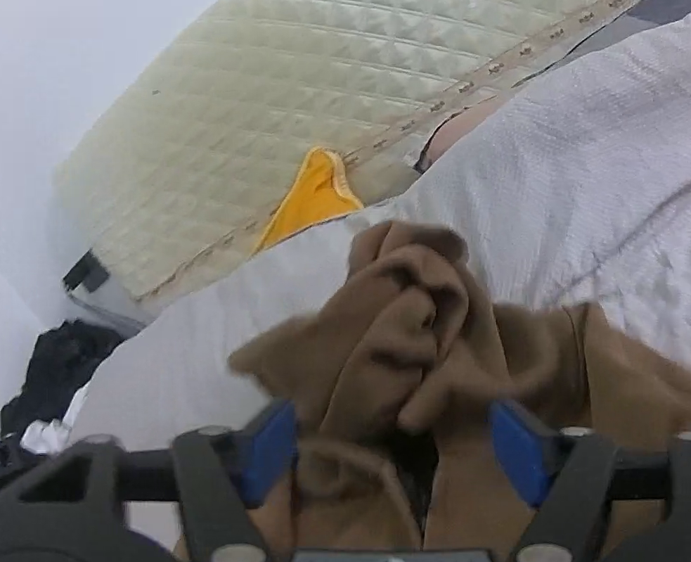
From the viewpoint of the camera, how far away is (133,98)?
34.83 inches

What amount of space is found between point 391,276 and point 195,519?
30.7 cm

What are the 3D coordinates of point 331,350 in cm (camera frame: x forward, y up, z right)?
(36.5, -4.9, -1.0)

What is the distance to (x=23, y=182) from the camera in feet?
3.58

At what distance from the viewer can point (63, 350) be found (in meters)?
1.16

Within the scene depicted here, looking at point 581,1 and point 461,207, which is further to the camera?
point 581,1

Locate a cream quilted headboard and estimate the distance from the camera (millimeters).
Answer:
(384, 23), 752 millimeters

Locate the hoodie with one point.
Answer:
(420, 312)

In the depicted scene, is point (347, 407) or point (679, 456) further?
point (347, 407)

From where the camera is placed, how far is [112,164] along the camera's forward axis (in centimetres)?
95.3

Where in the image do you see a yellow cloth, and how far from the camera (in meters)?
(313, 193), 0.846 meters

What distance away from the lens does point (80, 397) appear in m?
0.99

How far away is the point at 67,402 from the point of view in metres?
1.11

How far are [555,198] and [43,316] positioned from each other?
1.34 metres

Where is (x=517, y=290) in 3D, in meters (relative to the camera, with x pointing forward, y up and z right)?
(0.479, -0.008, 0.163)

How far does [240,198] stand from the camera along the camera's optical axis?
929 mm

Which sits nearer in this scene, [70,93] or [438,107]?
[438,107]

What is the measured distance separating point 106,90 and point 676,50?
101.1cm

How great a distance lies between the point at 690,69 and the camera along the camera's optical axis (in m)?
0.43

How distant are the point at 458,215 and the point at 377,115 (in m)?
0.36
